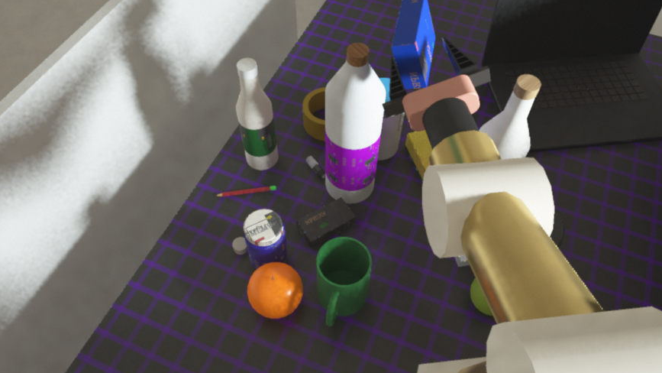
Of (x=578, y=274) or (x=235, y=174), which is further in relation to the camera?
(x=235, y=174)

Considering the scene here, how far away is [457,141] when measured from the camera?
514 mm

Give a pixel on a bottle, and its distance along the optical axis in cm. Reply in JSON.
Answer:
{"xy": [353, 127], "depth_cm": 74.9}

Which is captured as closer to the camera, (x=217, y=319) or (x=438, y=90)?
(x=438, y=90)

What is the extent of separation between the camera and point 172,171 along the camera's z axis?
1.21 meters

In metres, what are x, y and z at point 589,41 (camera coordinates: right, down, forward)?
(0.543, -0.304, 1.089)

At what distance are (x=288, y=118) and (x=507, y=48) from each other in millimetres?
479

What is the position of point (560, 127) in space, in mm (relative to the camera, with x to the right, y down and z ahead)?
(445, -115, 1007)

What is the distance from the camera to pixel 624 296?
2.704ft

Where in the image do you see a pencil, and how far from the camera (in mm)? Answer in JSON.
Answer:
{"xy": [247, 191], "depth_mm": 925}

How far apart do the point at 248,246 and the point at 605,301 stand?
22.29 inches

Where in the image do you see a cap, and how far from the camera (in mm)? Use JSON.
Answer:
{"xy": [240, 245], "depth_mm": 855}

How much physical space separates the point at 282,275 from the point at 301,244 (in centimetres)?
12.1

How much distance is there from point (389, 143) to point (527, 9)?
1.302 feet

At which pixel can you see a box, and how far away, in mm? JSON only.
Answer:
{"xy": [414, 41], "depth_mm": 611}

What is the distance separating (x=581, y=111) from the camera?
103.0 centimetres

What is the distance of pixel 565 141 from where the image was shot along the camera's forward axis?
98.6cm

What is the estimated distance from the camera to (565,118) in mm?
1019

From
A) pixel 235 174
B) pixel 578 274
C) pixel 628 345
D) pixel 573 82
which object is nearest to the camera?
pixel 628 345

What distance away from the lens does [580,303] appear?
33.6cm

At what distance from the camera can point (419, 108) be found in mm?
576
